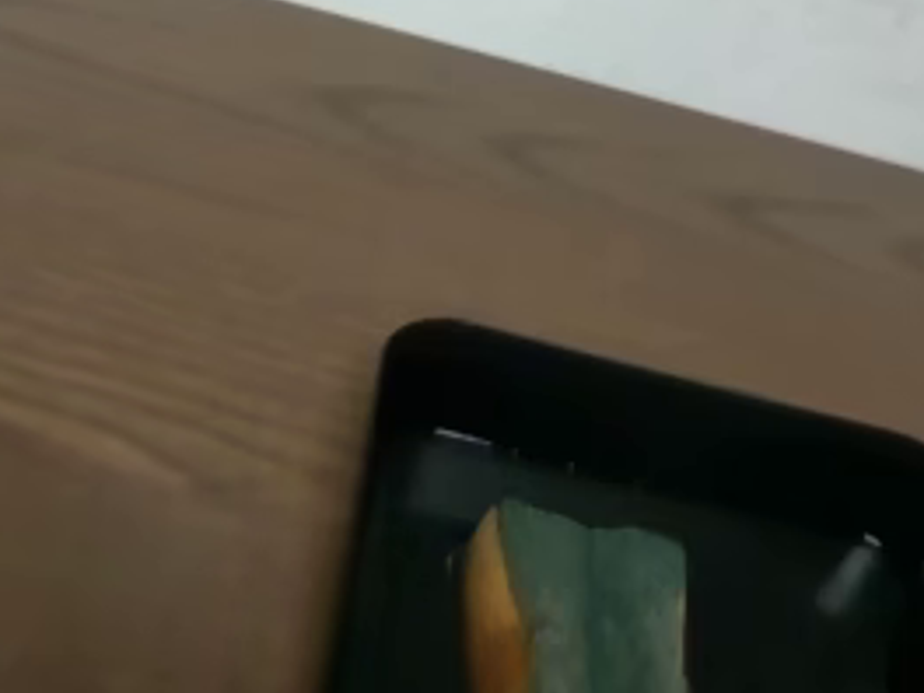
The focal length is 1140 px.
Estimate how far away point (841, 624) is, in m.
0.336
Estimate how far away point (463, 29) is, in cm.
58.5
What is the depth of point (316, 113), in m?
0.503
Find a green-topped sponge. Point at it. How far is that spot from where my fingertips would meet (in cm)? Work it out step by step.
Where the fingertips would meet: at (415, 616), depth ≈ 9.5 cm
Green-topped sponge: at (575, 593), depth ≈ 27.6 cm
Forward = object depth - fingertip depth = 27.6 - 9.5 = 18.1 cm
Right of the fingertips ≈ 3.7 cm
Down from the fingertips ≈ 5.9 cm
Distance = sqrt(forward^2 + right^2 + down^2) = sqrt(18.1^2 + 3.7^2 + 5.9^2) = 19.4 cm
